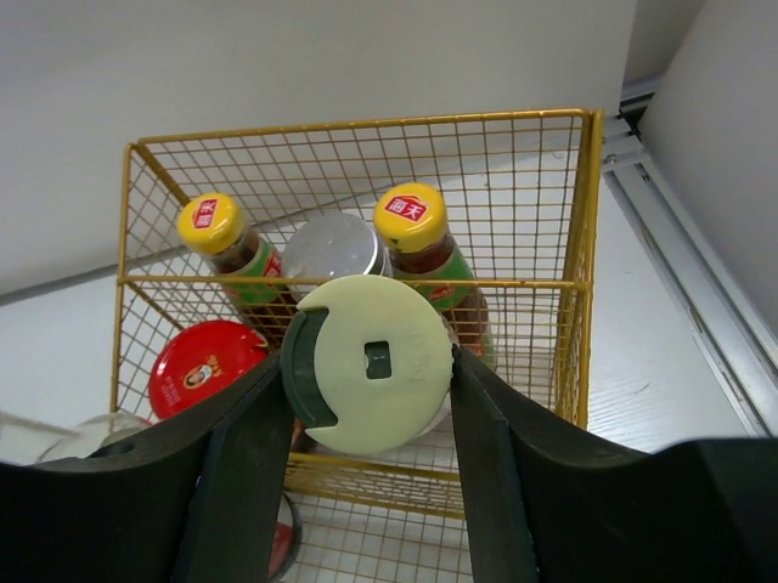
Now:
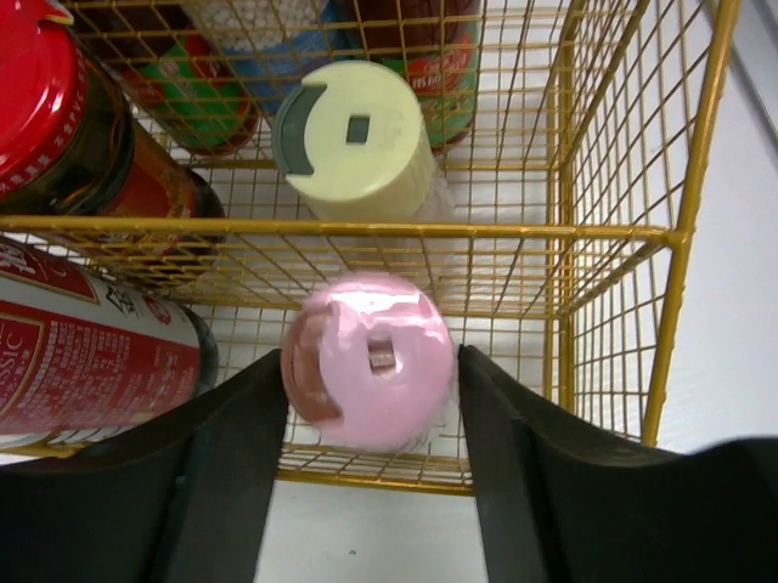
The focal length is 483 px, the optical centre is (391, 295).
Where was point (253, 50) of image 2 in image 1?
hidden
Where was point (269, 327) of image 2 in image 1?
[340, 514]
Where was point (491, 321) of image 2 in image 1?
hidden
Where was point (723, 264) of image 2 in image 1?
hidden
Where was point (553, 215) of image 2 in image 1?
hidden
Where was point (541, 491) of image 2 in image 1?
on the gripper
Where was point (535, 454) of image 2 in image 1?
on the gripper
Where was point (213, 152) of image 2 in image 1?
hidden
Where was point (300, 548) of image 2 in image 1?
out of view
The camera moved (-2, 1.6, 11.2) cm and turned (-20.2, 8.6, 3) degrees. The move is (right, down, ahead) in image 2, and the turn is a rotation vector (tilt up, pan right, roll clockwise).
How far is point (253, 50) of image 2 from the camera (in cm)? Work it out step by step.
In image 1: hidden, so can't triangulate
Estimated depth ≈ 16.9 cm
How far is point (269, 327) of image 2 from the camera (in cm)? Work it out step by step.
In image 1: (340, 514)
Lens distortion: small
Corrected for the turn = (340, 514) rotated by (20.2, -8.6, -3) degrees = (279, 337)
Shift in x = 279 − 269 = 10 px
Pixels from centre = 279 − 391 = -112 px
Depth = (focal length × move right − pixels from centre × move ahead) / shift = (483 × (-2) − (-112) × 11.2) / 10 = (-966 − (-1254.4)) / 10 = 288.4 / 10 = 28.8 cm
